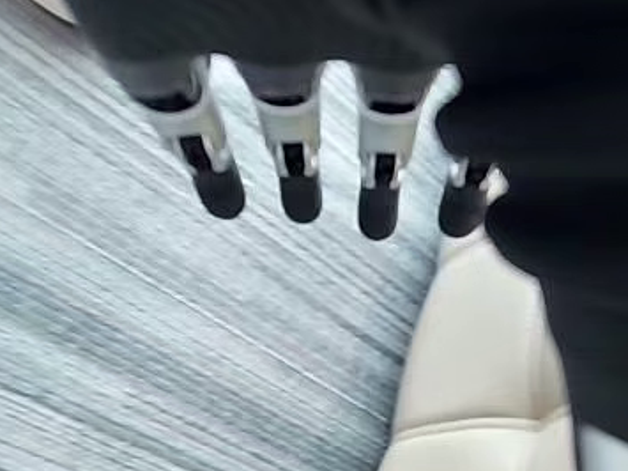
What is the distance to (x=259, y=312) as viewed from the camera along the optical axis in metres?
0.460

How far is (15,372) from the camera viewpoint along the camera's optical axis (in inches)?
13.96

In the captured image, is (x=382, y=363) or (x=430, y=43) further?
(x=382, y=363)

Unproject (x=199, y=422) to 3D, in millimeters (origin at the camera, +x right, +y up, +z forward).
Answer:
(-87, -141, 396)

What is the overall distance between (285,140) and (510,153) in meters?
0.096

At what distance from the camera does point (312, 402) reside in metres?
0.448

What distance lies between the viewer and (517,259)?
6.5cm

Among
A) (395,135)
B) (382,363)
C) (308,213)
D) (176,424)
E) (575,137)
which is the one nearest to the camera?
(575,137)

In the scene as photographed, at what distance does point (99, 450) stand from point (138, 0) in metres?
0.354

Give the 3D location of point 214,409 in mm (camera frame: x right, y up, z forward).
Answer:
(-77, -135, 406)

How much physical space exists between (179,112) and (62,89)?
376mm

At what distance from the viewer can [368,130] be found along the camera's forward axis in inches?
5.92

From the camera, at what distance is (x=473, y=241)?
1.571ft

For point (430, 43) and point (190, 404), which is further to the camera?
point (190, 404)

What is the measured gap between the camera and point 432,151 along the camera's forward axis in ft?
2.201

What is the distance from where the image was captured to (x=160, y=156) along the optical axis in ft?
1.561

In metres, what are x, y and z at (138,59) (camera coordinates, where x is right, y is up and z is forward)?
(-0.027, 0.027, 0.092)

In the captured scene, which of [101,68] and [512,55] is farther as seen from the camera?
[101,68]

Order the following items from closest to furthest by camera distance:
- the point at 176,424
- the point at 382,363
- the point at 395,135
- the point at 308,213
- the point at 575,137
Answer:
the point at 575,137
the point at 395,135
the point at 308,213
the point at 176,424
the point at 382,363

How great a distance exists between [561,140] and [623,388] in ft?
0.096

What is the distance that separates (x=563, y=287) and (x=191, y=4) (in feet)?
0.188

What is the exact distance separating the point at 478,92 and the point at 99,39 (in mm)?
60

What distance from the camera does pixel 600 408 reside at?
5.9 centimetres
